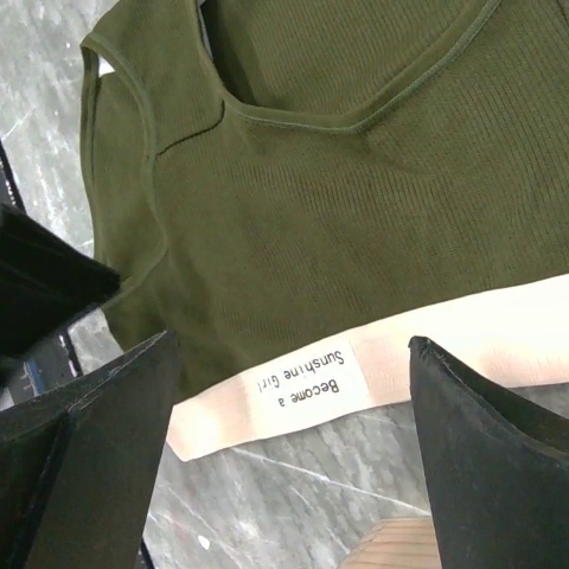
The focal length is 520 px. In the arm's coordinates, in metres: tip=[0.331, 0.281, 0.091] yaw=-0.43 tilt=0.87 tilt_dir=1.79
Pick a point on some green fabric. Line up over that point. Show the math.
Green fabric: at (358, 172)
Spot straight below the gripper: (406, 295)
Offset right in the image ≈ -0.020 m
Offset up in the image ≈ 0.049 m
Image right, in the arm's axes = (cos(yaw), sin(yaw)) = (cos(-0.43), sin(-0.43)) = (0.909, -0.417)
Image up, in the arm's axes = (-sin(yaw), cos(yaw)) = (0.417, 0.909)
Move = offset right * image right + offset up * image up = -0.020 * (0.909, -0.417) + 0.049 * (0.417, 0.909) = (0.002, 0.053) m
Target = tip + move = (0.331, 0.281) + (0.002, 0.053) = (0.333, 0.334) m
Distance to move = sqrt(0.002^2 + 0.053^2) = 0.053 m
Lined up already (within 0.02 m)? 0.053 >= 0.02, so no
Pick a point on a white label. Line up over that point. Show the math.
White label: at (313, 378)
Spot straight below the gripper: (406, 295)
Offset right in the image ≈ -0.047 m
Offset up in the image ≈ -0.048 m
Image right, in the arm's axes = (cos(yaw), sin(yaw)) = (cos(-0.43), sin(-0.43)) = (0.909, -0.417)
Image up, in the arm's axes = (-sin(yaw), cos(yaw)) = (0.417, 0.909)
Move = offset right * image right + offset up * image up = -0.047 * (0.909, -0.417) + (-0.048) * (0.417, 0.909) = (-0.063, -0.024) m
Target = tip + move = (0.331, 0.281) + (-0.063, -0.024) = (0.268, 0.257) m
Distance to move = sqrt((-0.063)^2 + (-0.024)^2) = 0.067 m
Lined up already (within 0.02 m)? 0.067 >= 0.02, so no
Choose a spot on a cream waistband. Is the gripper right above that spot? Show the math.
Cream waistband: at (564, 328)
Spot straight below the gripper: (406, 295)
Offset right in the image ≈ 0.059 m
Offset up in the image ≈ -0.004 m
Image right, in the arm's axes = (cos(yaw), sin(yaw)) = (cos(-0.43), sin(-0.43)) = (0.909, -0.417)
Image up, in the arm's axes = (-sin(yaw), cos(yaw)) = (0.417, 0.909)
Move = offset right * image right + offset up * image up = 0.059 * (0.909, -0.417) + (-0.004) * (0.417, 0.909) = (0.052, -0.028) m
Target = tip + move = (0.331, 0.281) + (0.052, -0.028) = (0.383, 0.253) m
Distance to move = sqrt(0.052^2 + (-0.028)^2) = 0.059 m
Lined up (within 0.02 m)? 0.059 >= 0.02, so no
